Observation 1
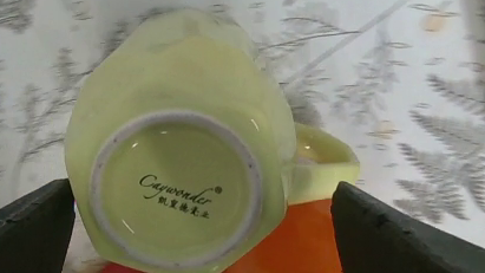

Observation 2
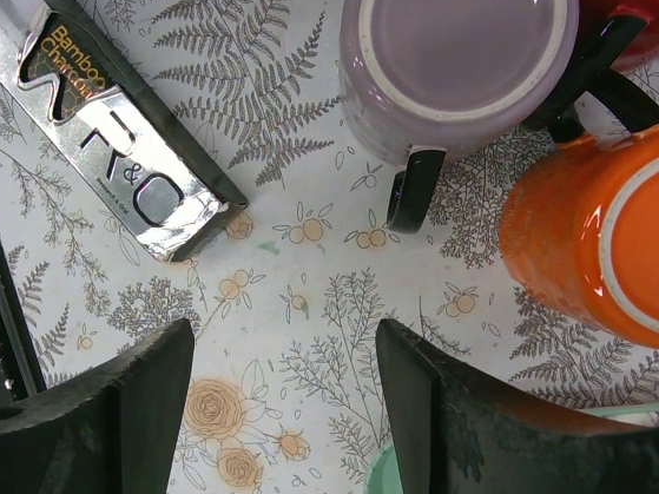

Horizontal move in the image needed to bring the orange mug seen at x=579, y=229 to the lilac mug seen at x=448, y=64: left.
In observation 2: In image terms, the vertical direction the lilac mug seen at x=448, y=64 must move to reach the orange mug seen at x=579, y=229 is down.
